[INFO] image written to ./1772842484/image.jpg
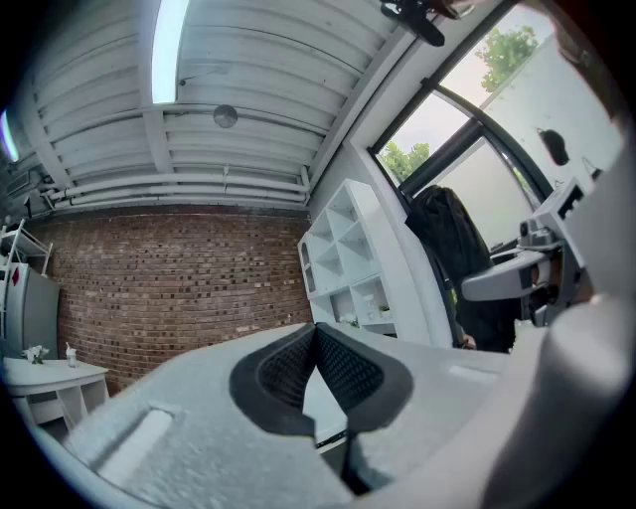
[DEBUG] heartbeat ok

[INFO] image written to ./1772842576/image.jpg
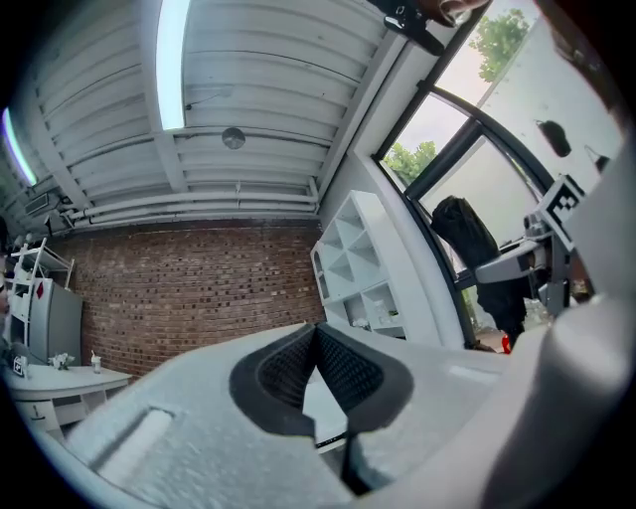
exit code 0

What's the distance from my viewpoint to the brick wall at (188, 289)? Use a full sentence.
The brick wall at (188, 289) sits 49.2 inches from the camera.
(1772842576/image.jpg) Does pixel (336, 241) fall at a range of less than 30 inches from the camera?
no
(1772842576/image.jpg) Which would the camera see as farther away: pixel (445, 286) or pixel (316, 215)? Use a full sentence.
Of pixel (445, 286) and pixel (316, 215), the more remote from the camera is pixel (316, 215).
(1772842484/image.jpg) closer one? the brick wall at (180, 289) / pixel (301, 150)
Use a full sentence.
Comparing the brick wall at (180, 289) with pixel (301, 150), the nearer to the camera is the brick wall at (180, 289).
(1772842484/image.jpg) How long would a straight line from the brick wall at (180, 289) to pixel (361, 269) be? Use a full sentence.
The actual distance between the brick wall at (180, 289) and pixel (361, 269) is close to 63.8 inches.
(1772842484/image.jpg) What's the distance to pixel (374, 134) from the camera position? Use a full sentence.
As far as I can tell, pixel (374, 134) is 51.1 inches from the camera.
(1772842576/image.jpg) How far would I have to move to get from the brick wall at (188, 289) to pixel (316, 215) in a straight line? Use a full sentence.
A string stretched from the brick wall at (188, 289) to pixel (316, 215) would measure 77.6 inches.
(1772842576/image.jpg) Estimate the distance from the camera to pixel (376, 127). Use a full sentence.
The distance between the camera and pixel (376, 127) comes out to 47.2 inches.
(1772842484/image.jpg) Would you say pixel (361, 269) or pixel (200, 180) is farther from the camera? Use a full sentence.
For pixel (361, 269) versus pixel (200, 180), the deeper object is pixel (200, 180).
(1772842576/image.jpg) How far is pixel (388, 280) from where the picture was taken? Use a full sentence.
In camera coordinates, pixel (388, 280) has a depth of 29.4 inches.
